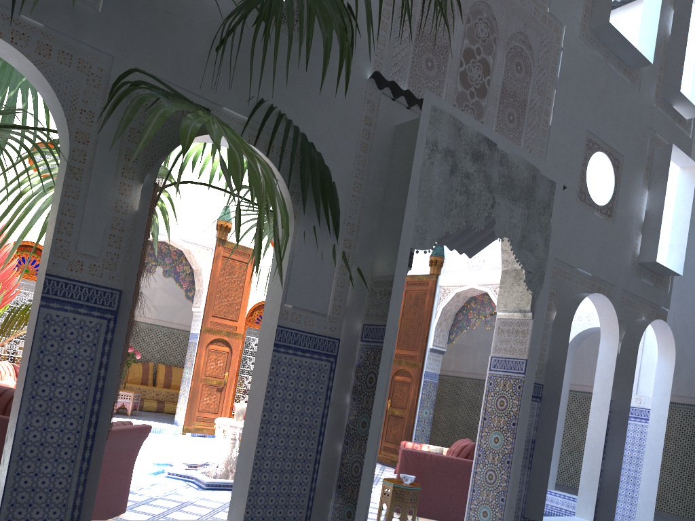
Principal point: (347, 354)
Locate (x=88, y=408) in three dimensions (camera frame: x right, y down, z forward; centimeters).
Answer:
(-102, 21, 235)

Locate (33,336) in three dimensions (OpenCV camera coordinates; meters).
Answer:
(-1.17, -0.07, 2.22)

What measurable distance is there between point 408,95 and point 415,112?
116 mm

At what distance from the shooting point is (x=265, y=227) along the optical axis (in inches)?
140

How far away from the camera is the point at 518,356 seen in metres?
3.66

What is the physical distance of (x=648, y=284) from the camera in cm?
499

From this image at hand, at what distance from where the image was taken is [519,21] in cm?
379

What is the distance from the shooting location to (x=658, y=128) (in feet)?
16.2

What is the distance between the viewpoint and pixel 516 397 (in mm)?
3621

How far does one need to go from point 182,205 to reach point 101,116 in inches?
202

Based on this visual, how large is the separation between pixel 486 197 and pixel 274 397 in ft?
5.26

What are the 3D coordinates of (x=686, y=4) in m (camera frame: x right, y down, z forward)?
(2.80, -2.89, 4.91)

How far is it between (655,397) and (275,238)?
421 centimetres

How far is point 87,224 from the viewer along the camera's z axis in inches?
90.6

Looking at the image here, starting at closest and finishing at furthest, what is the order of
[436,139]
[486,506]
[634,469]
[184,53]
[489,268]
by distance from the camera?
[184,53] → [436,139] → [486,506] → [634,469] → [489,268]

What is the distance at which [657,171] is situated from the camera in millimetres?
4873

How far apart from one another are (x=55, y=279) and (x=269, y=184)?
0.88 meters

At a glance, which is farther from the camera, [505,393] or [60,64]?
[505,393]

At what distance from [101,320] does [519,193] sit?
2.38 metres

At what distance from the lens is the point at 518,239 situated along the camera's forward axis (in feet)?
11.4

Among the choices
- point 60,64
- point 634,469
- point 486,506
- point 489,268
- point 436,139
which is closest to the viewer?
point 60,64

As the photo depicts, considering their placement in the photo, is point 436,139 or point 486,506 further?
point 486,506

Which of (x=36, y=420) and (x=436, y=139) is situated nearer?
(x=36, y=420)
